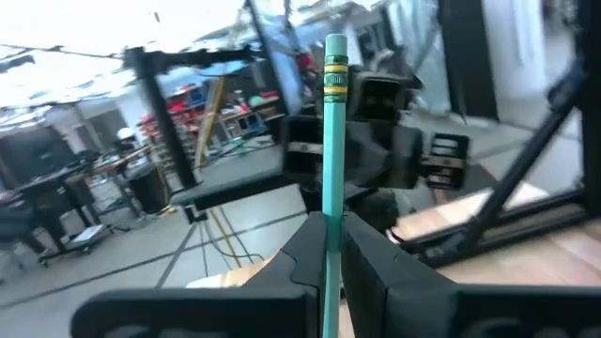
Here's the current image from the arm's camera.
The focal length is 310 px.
The teal pen at x=335, y=141 is how far from the camera? Don't use digits.
Ten centimetres.
What's the 3D distance the teal pen at x=335, y=141 to the spot at x=20, y=85? Don't use digits.
Five hundred ten centimetres.
Checking: how far is the spot at x=129, y=28 from my camera right now? Don't use digits.
Three hundred forty centimetres.
If I'm looking through this camera, how far away is the spot at x=144, y=84? Don't use digits.
Seventy-seven centimetres.
